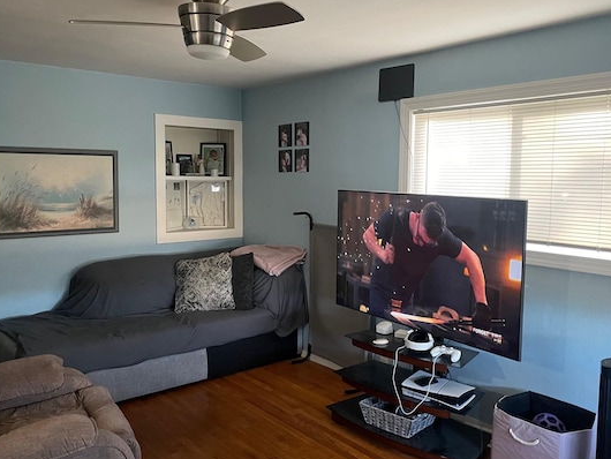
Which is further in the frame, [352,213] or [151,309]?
[151,309]

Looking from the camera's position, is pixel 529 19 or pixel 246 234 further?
pixel 246 234

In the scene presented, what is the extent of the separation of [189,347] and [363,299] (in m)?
1.32

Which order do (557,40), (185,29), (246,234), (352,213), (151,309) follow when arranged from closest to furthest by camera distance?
(185,29)
(557,40)
(352,213)
(151,309)
(246,234)

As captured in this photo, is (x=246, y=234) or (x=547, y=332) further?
(x=246, y=234)

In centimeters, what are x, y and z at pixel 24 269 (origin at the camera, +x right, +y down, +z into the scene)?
(-207, 29, 393)

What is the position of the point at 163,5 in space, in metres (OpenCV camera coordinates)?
(-0.65, -1.03, 2.43)

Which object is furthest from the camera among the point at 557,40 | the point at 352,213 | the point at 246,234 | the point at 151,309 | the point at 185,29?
the point at 246,234

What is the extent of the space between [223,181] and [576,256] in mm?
3329

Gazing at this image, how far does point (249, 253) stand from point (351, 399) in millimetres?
1459

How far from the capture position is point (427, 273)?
288 cm

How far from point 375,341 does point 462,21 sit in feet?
6.04

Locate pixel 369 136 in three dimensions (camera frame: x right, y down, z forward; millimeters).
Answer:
(459, -664, 3745)

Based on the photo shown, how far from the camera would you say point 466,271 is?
2.69 m

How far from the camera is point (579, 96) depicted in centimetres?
264

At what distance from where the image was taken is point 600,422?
2.30 metres

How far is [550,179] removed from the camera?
9.14ft

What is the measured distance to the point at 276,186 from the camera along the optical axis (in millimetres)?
4678

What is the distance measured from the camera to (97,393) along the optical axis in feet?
8.73

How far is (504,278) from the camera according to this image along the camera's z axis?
8.31ft

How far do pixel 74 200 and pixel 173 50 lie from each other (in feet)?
5.03

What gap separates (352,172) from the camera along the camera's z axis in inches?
154

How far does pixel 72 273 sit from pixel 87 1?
2.36 meters
